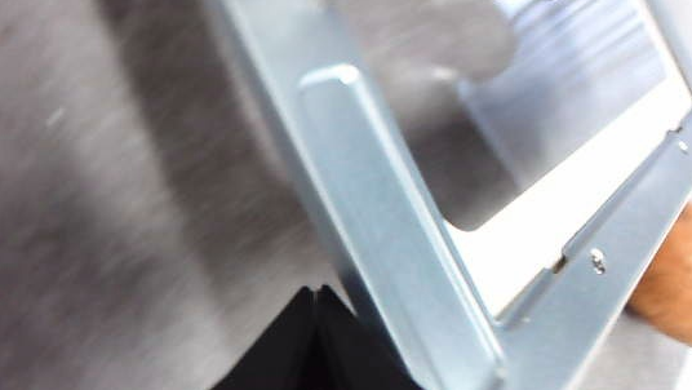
[INFO] the sweet potato @ <688, 284> left-right relation to gripper: right
[INFO] camera range to the sweet potato @ <688, 284>: 11 inches
